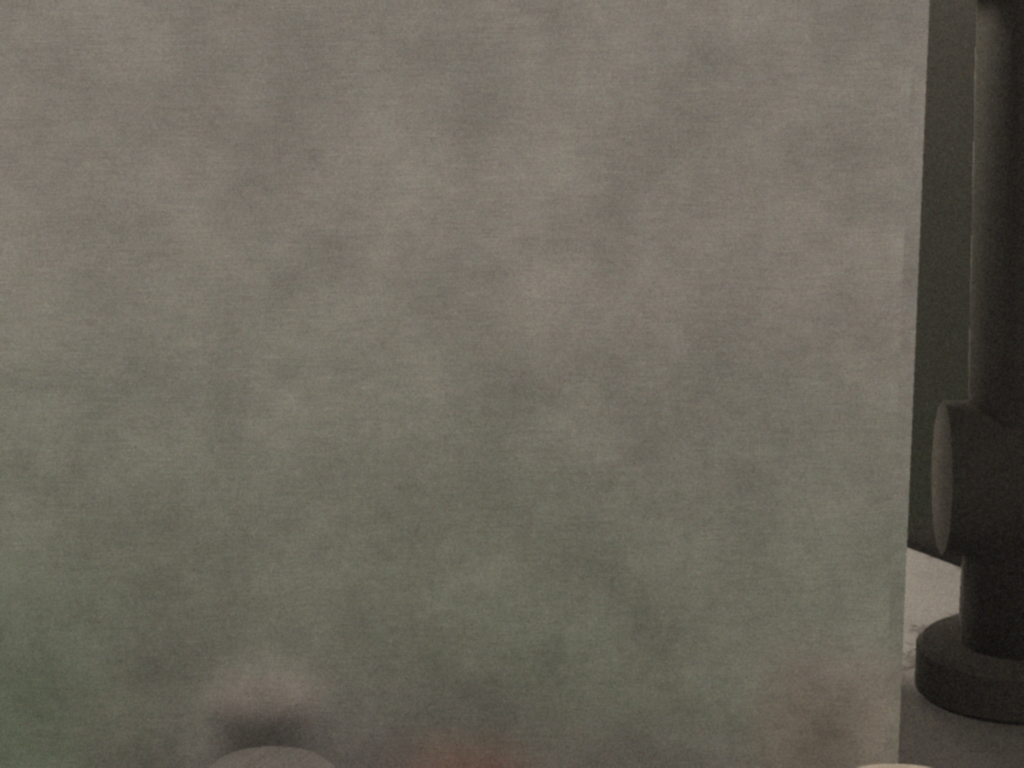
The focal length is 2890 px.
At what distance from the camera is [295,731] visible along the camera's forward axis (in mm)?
1472

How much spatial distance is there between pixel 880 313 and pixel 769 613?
0.544 ft

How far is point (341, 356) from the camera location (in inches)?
56.15

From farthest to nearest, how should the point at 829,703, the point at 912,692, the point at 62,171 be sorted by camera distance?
the point at 912,692 > the point at 829,703 > the point at 62,171

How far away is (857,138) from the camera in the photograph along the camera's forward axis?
1.430 metres

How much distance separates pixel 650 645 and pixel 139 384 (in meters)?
0.294

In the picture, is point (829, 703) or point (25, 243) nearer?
point (25, 243)

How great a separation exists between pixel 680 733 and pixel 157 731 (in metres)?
0.269

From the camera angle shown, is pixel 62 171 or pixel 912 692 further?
pixel 912 692

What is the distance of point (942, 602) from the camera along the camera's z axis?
80.92 inches

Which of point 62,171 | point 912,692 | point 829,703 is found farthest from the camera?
point 912,692

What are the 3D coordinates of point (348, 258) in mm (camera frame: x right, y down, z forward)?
(-80, -61, 1415)

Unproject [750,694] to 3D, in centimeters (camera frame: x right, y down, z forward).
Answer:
(12.4, 16.1, 149.7)

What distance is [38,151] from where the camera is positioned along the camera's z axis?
54.47 inches

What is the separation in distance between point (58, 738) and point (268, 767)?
11.5 centimetres

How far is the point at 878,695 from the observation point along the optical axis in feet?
4.939

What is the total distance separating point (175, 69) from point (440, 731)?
365mm

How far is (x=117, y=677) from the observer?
57.21 inches

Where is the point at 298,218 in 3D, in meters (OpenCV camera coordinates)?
(-0.104, -0.081, 1.407)

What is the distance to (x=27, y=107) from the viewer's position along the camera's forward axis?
1.378 m

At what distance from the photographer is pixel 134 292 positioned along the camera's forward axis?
140.6cm

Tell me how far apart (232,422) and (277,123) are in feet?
0.494
